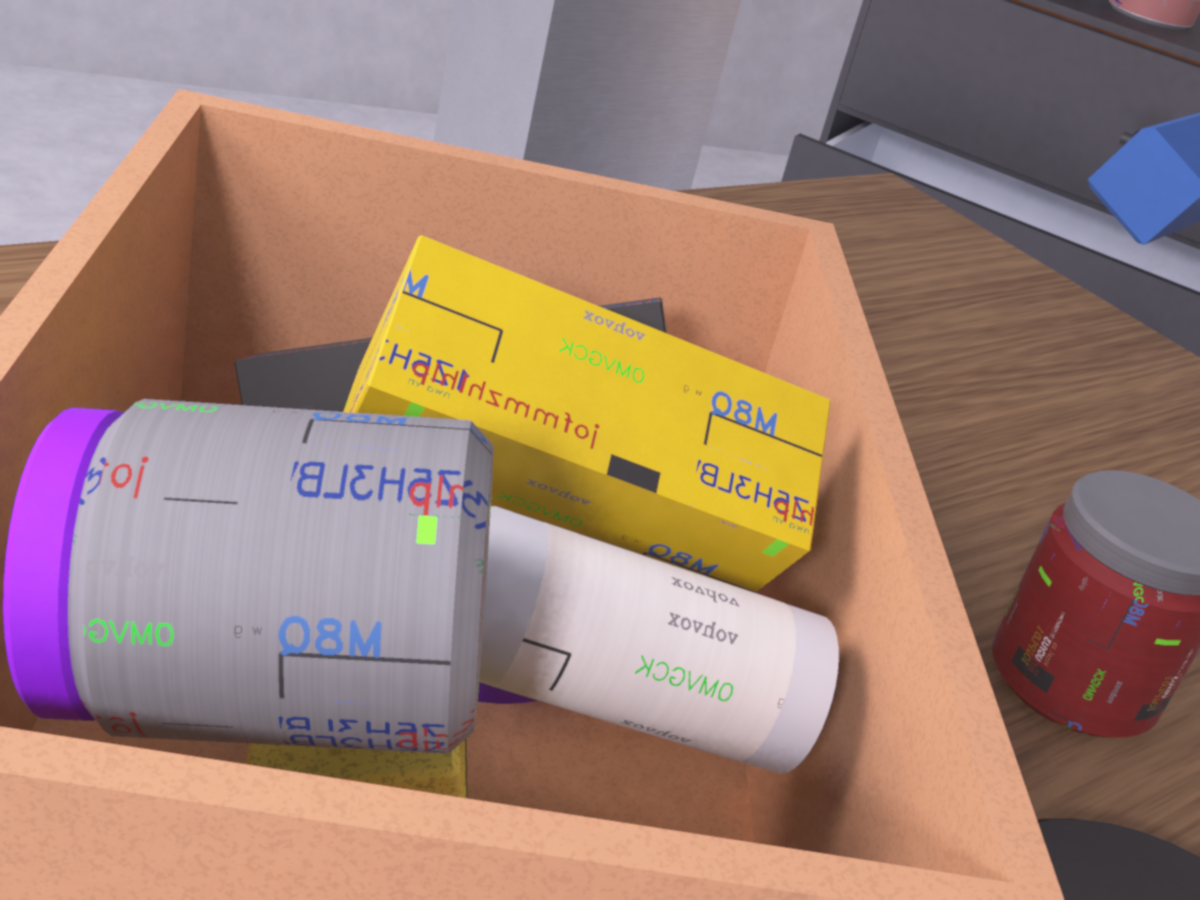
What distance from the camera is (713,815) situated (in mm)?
559

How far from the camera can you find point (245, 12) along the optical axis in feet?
9.416

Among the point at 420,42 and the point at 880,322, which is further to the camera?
the point at 420,42

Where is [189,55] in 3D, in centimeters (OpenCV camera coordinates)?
(-83.6, -80.3, 289.1)

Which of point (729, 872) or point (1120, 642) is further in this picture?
point (1120, 642)

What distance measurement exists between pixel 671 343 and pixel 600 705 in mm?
129

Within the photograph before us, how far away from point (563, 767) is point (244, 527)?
0.874 ft

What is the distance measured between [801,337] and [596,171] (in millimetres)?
1265

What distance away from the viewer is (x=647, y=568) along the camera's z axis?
17.37 inches

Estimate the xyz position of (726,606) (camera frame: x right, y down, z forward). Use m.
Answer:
(0.039, 0.049, 0.442)

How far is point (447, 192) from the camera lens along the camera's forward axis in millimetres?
637

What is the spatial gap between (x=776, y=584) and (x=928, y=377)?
1.288 ft

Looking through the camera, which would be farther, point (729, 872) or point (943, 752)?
point (943, 752)

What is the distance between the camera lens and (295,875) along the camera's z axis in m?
0.310

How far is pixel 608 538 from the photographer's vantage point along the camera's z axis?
49.2 cm

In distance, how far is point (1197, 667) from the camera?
0.725 meters

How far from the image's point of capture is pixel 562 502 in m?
0.477
